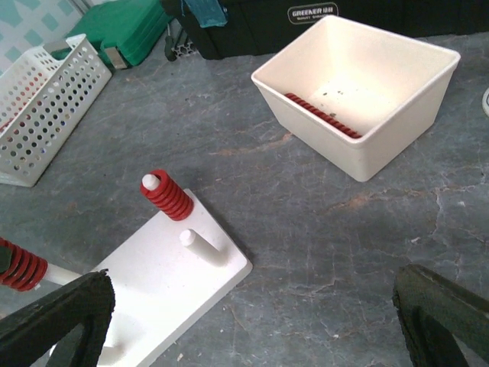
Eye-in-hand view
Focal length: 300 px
Estimate how much forward motion is left before the fingertips draw level with the small spring seen at (26, 271).

0.100 m.

Estimate how much forward motion is left before the fingertips draw level with the white bin seen at (380, 80).

0.241 m.

Estimate how much forward motion is left before the fingertips draw level with the red spring seen at (166, 196).

0.168 m.

to reach the small spring seen at (26, 271) do the jaws go right? Answer yes or no.

No.

Do I correct left or right to get aligned with the red spring seen at (166, 196)?

Left.

Is the white bin seen at (380, 80) leftward or rightward of the gripper?

Right.

How much up or down, in tool terms, separates the jaws' aim from the white bin seen at (380, 80)?

Up: 0.030 m.

